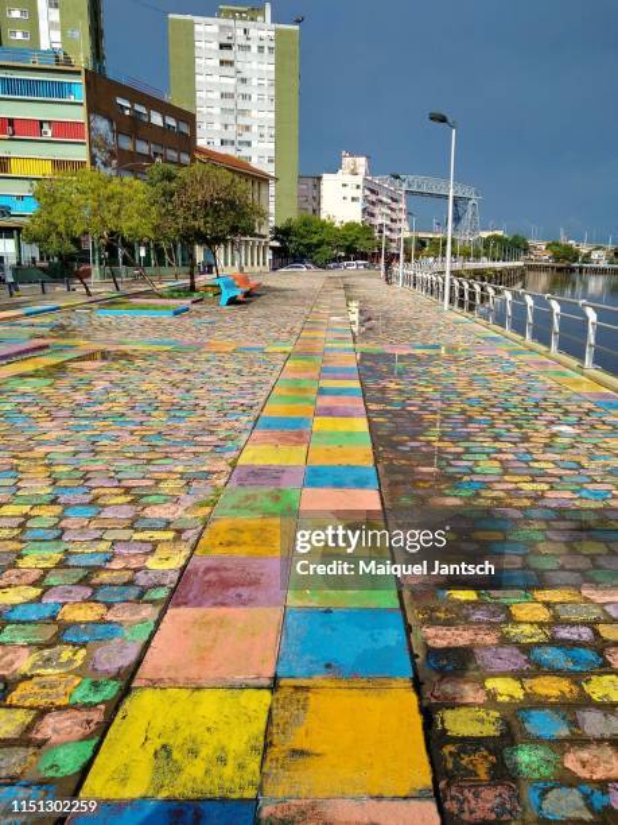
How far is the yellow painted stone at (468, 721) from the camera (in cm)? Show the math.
Endpoints: (435, 721), (502, 721)
Actual size ≈ 24.9 cm
Size in pixels = 502 − 435 = 67 px
Focal length ≈ 680 px
Distance from the camera = focal length × actual size / size in pixels = 680 × 24.9 / 67 = 252.7 cm
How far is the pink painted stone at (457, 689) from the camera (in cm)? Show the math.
Endpoints: (428, 693), (487, 695)
Actual size ≈ 23.6 cm
Size in pixels = √((487 − 428)² + (695 − 693)²) = 59 px
Distance from the camera = focal length × actual size / size in pixels = 680 × 23.6 / 59 = 272.0 cm
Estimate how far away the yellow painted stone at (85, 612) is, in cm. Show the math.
Endpoints: (58, 613), (107, 611)
Actual size ≈ 23.6 cm
Size in pixels = √((107 − 58)² + (613 − 611)²) = 49 px
Distance from the camera = focal length × actual size / size in pixels = 680 × 23.6 / 49 = 327.5 cm
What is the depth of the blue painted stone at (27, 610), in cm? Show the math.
Endpoints: (2, 614), (59, 609)
Actual size ≈ 27.8 cm
Size in pixels = √((59 − 2)² + (614 − 609)²) = 57 px
Distance from the camera = focal length × actual size / size in pixels = 680 × 27.8 / 57 = 331.6 cm
